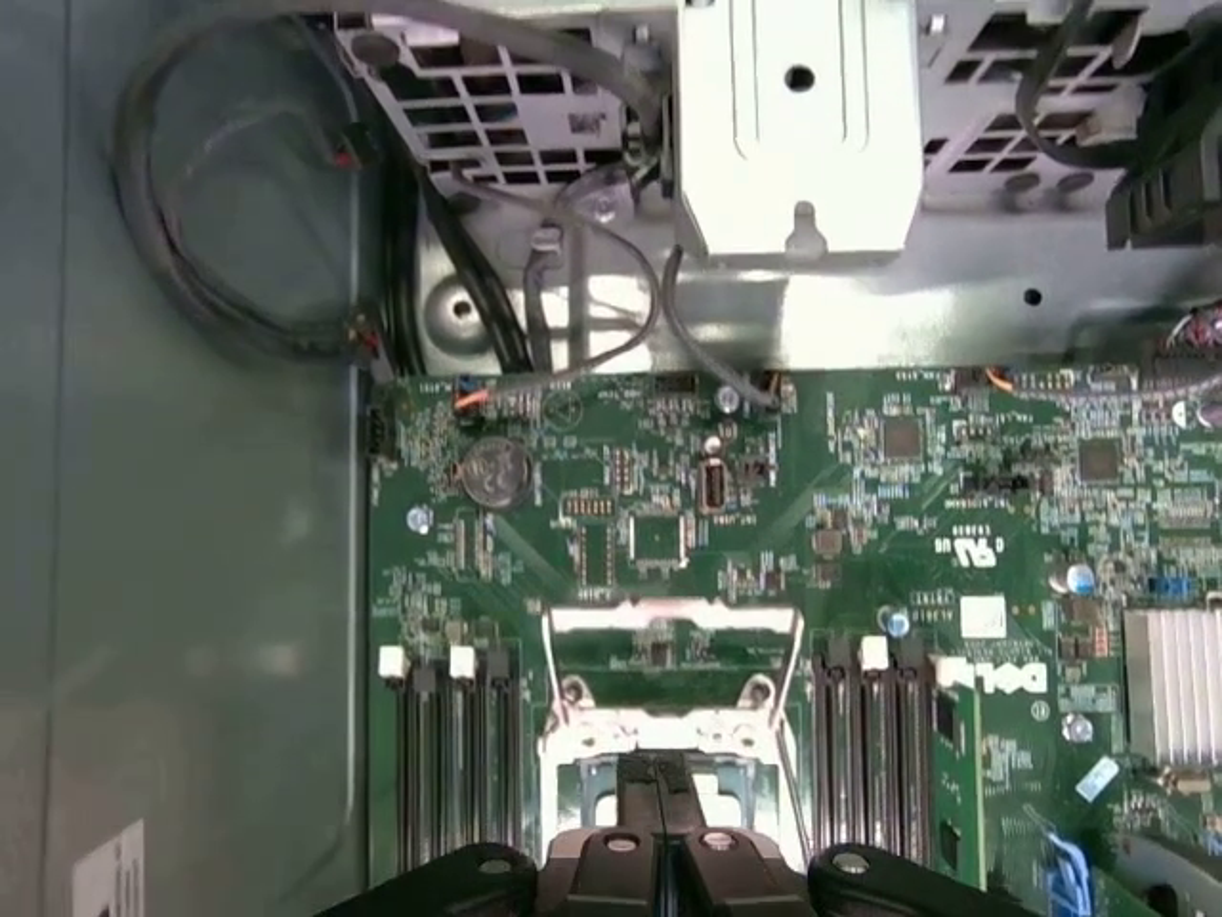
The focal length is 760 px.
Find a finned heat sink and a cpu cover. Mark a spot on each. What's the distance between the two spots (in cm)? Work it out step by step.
Finned heat sink: pixel (1177, 677), depth ≈ 21.1 cm
Cpu cover: pixel (671, 614), depth ≈ 22.6 cm
Difference in the image plane ≈ 14.3 cm
Depth difference = 22.6 - 21.1 = 1.5 cm
Straight-line distance = sqrt(difference in the image plane^2 + depth difference^2) = sqrt(14.3^2 + 1.5^2) = 14.4 cm
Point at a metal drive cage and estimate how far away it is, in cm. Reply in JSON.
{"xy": [793, 125], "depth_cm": 15.0}
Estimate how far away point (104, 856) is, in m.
0.121
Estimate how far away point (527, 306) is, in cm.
24.9
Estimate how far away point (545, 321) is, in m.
0.250
